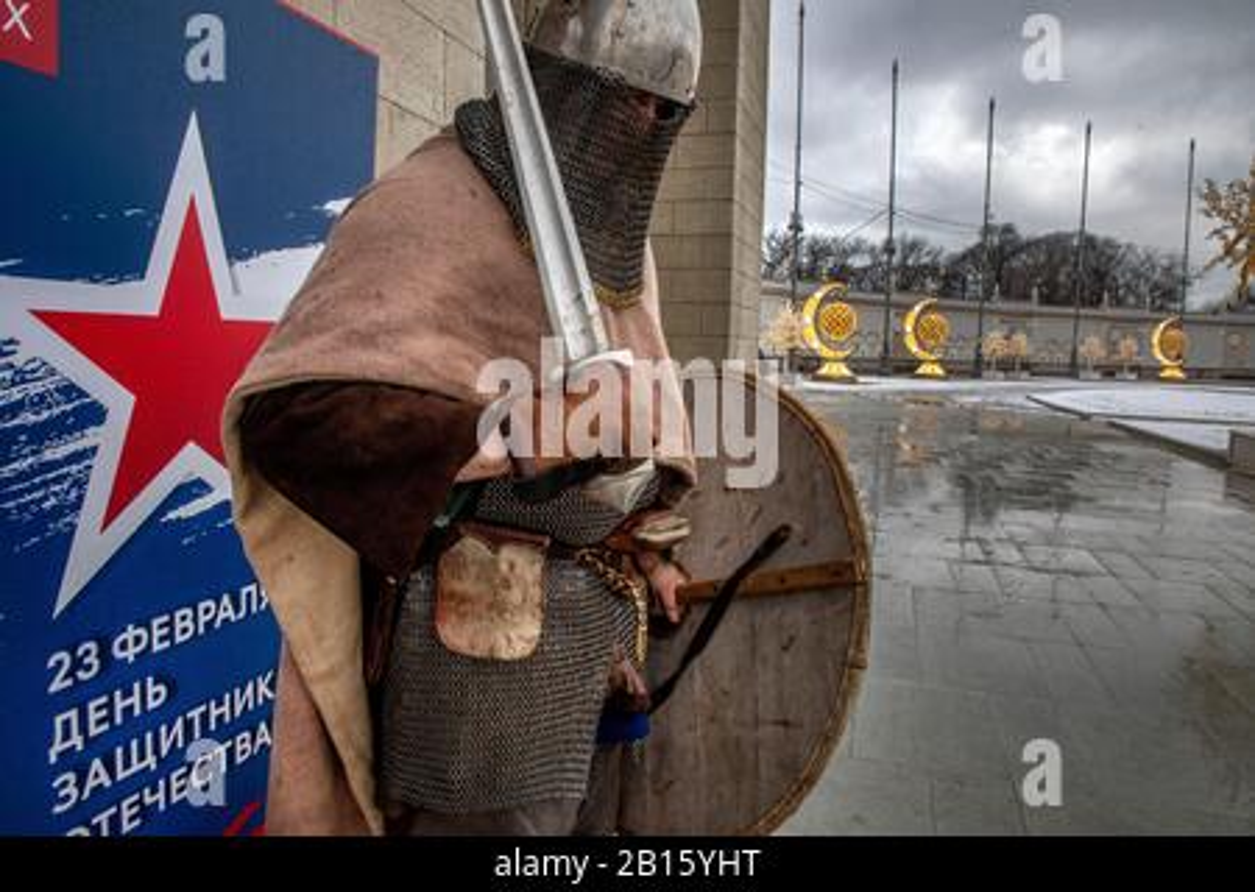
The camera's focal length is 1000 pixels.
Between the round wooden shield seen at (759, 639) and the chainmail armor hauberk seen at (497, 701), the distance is forty-eight centimetres.
